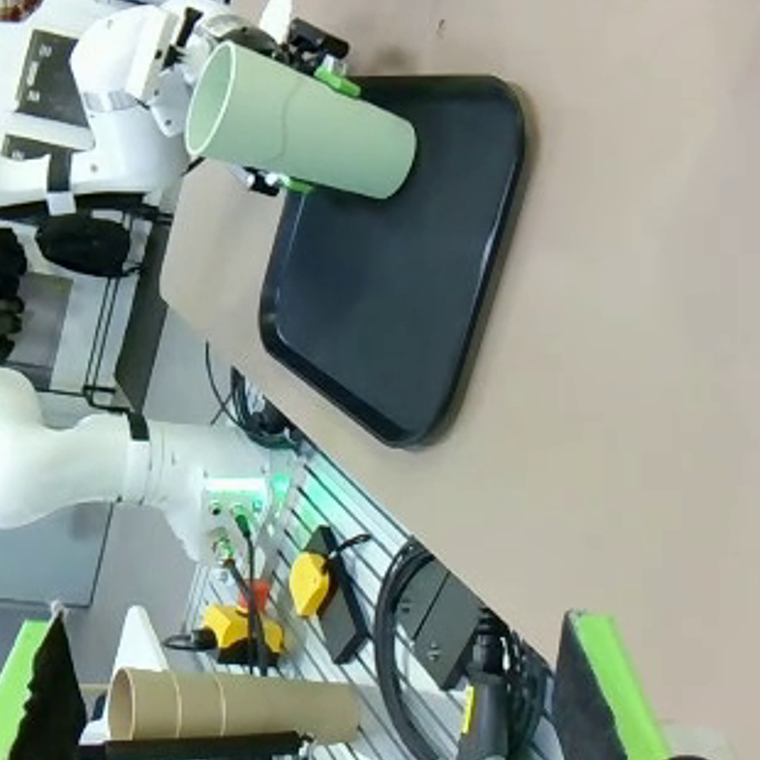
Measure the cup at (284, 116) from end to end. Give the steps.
Actual span ≈ 17.3 cm
Edge pixels: (195, 94), (416, 150)
Apparent span = √((416 − 195)² + (150 − 94)²) = 228 px
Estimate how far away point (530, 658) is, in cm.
66.1
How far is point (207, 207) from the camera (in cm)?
109.9
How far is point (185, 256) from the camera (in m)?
1.139
